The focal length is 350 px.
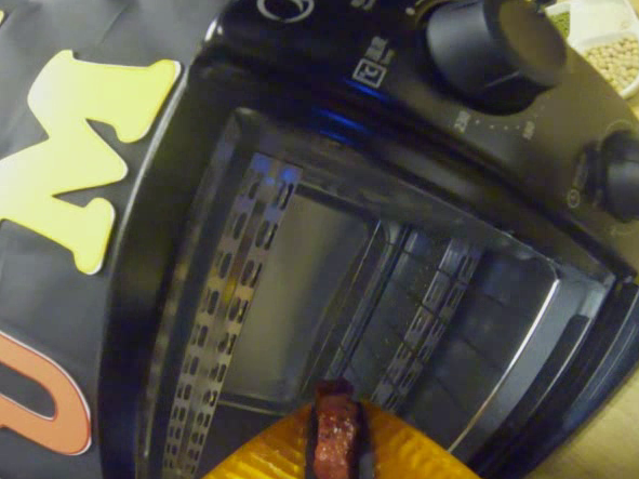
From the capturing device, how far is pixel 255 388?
0.335 meters

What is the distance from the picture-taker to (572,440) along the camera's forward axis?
0.353ft

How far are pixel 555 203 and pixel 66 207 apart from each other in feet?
1.933

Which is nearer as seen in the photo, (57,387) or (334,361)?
(334,361)

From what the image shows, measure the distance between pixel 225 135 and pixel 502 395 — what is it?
161 millimetres

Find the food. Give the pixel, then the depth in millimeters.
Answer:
[336,448], 88 millimeters

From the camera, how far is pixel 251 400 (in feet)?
1.086

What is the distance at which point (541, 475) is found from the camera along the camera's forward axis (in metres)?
0.110

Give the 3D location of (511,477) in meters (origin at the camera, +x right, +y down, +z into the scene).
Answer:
(0.091, 0.128, 0.107)

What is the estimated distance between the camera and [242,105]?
74mm

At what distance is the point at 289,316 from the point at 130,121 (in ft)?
1.322

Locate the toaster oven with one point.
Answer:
(394, 199)

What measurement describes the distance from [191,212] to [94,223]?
1.582 feet

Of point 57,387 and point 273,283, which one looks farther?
point 57,387

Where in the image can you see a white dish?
(615, 48)

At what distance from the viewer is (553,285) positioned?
12.8 centimetres

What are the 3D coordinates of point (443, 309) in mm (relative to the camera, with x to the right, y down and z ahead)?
(75, 48, 196)

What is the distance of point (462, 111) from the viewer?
0.073 m

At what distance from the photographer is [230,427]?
0.923ft

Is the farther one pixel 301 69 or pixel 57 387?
pixel 57 387
